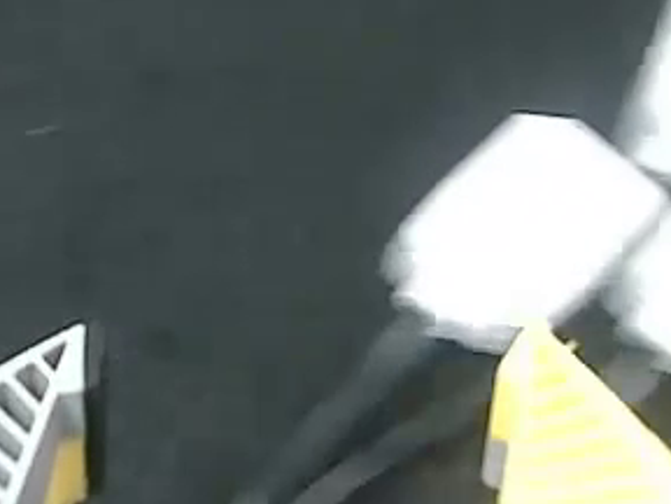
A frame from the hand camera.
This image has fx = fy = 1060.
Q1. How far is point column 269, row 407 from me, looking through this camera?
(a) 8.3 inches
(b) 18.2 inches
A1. a

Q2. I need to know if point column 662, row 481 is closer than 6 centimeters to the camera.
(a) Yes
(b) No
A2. b

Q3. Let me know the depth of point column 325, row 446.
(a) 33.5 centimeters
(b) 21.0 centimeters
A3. b

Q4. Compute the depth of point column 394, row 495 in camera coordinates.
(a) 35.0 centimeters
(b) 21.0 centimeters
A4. b

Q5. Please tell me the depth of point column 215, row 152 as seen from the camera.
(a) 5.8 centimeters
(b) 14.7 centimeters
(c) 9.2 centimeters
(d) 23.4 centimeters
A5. d

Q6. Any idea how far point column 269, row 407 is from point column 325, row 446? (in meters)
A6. 0.013 meters

